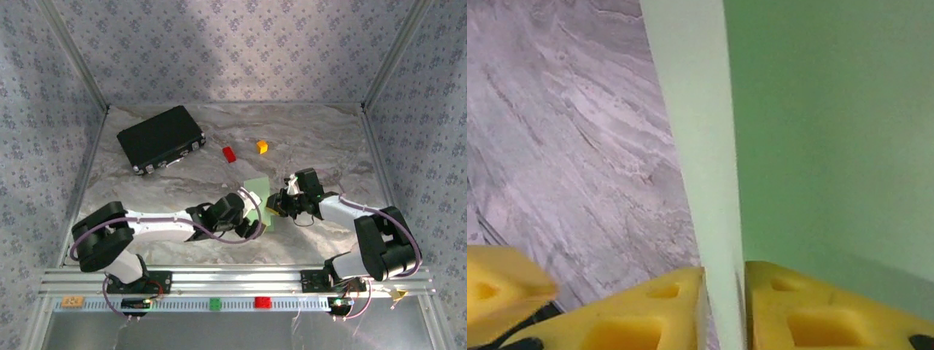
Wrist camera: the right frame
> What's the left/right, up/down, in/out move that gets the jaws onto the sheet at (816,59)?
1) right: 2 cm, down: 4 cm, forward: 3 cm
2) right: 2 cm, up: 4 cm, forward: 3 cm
2)
